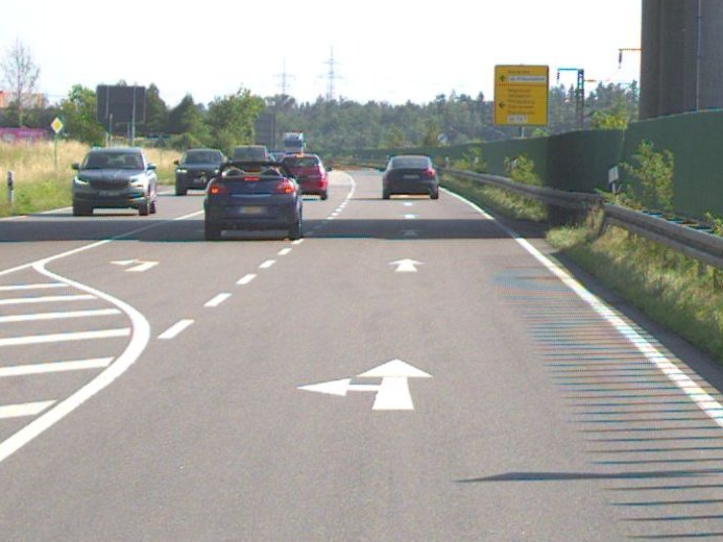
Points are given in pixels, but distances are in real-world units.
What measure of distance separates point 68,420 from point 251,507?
4.69 meters

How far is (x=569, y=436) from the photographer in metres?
18.9

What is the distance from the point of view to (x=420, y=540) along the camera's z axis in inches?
544

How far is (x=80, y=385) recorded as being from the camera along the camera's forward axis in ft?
74.1

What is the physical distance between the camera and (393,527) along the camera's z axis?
1432cm

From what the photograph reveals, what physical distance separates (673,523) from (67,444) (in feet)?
15.1

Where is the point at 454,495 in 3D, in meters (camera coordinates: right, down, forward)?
(0.41, 0.98, 15.68)

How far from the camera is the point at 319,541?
13734 mm

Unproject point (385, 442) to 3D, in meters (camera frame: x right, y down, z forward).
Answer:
(0.12, 0.87, 18.40)

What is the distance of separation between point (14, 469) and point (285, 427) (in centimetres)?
272

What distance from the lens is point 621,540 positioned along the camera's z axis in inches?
548

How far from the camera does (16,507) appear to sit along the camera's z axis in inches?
591

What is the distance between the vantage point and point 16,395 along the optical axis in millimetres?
21371

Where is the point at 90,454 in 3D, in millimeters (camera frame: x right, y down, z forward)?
(-1309, 882, 17352)

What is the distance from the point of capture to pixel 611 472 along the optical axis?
16.7 meters
